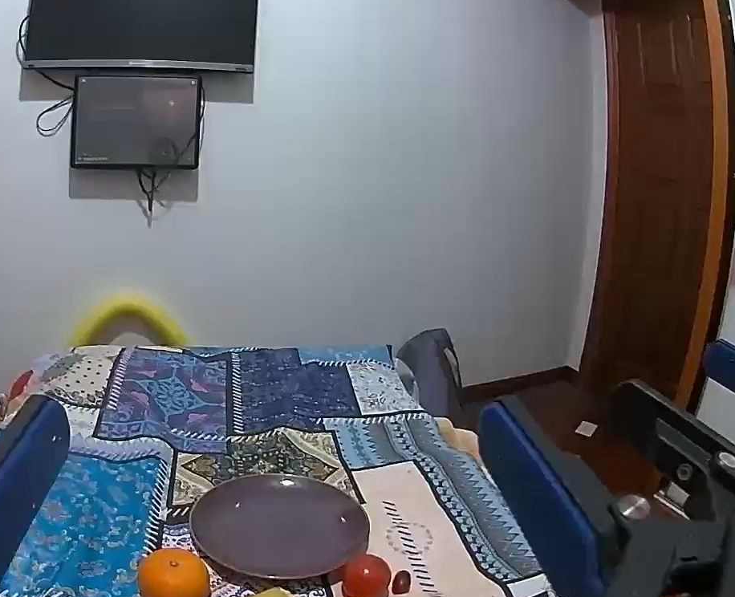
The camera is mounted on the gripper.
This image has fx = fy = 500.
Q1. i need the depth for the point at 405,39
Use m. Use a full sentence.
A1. In camera coordinates, the point at 405,39 has a depth of 1.639 metres.

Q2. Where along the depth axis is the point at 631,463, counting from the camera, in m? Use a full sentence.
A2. The point at 631,463 lies at roughly 1.712 metres from the camera.

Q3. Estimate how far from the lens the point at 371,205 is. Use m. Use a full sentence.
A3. Seen from the camera, the point at 371,205 lies at a depth of 1.734 metres.

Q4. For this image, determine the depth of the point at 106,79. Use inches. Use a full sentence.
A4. The distance from the camera to the point at 106,79 is 46.4 inches.

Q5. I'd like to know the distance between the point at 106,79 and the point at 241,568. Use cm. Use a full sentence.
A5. In the real scene, the point at 106,79 and the point at 241,568 are separated by 133.5 centimetres, point to point.

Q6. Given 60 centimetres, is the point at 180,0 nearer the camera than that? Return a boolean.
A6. false

